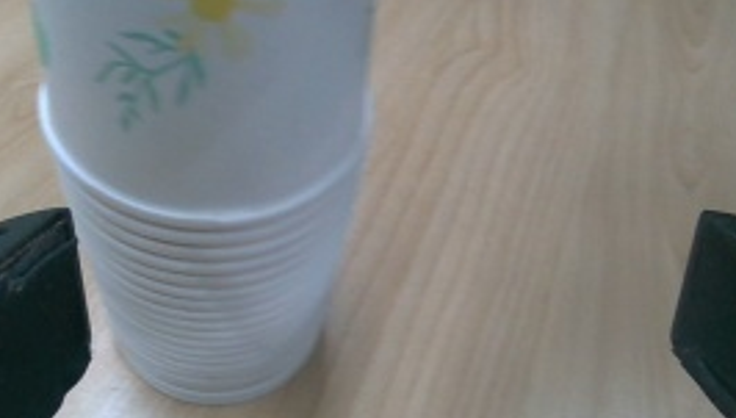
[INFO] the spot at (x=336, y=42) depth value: 103 mm
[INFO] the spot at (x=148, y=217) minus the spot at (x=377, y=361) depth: -93 mm
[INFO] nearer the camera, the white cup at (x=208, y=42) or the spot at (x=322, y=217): The white cup at (x=208, y=42)
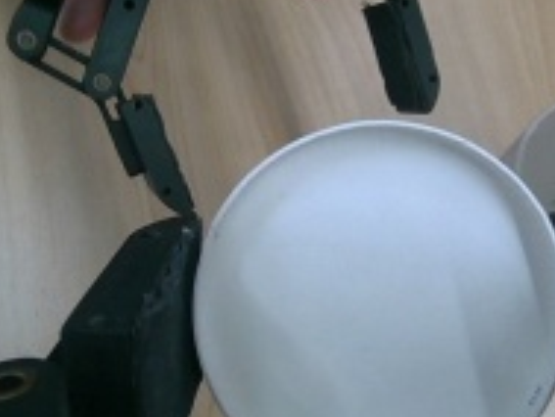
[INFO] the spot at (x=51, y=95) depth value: 352 mm
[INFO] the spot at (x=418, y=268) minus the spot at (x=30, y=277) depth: -236 mm
